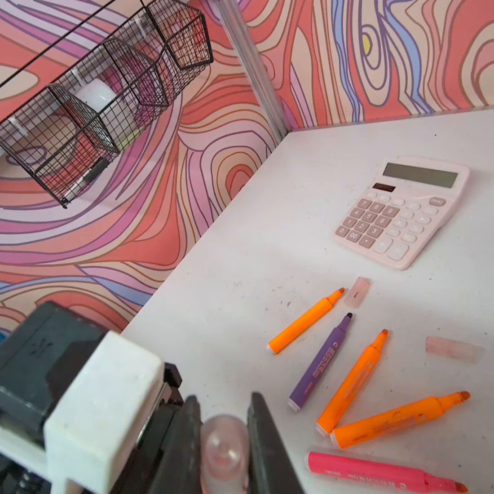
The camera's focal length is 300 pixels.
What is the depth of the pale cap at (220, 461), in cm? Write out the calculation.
Real size ≈ 1.0 cm
Edges: (201, 461), (248, 462)
Apparent size = √((248 − 201)² + (462 − 461)²) = 47 px
Depth = focal length × real size ÷ apparent size = 300 × 1.0 ÷ 47 = 6.4 cm
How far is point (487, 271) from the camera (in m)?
0.32
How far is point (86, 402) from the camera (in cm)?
8.2
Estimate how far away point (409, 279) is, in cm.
35.7
